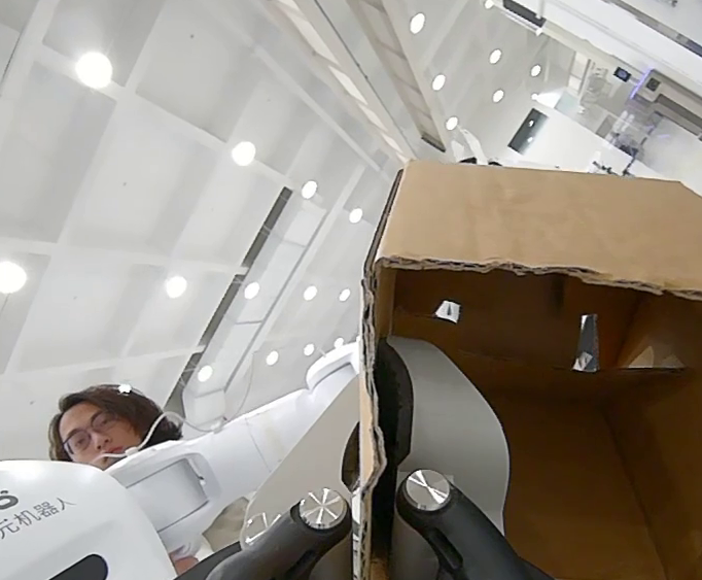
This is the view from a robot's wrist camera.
From the viewpoint of this shot, is the surface at [373, 59] under 2 m away? No.
Guess how far the surface at [305, 209] is from the lens. 5.33 m.
What's the z-distance of the surface at [300, 105] from the camera? 4.63 m.
Where along the depth axis is the surface at [532, 157], counting from the camera? 5.54 m.
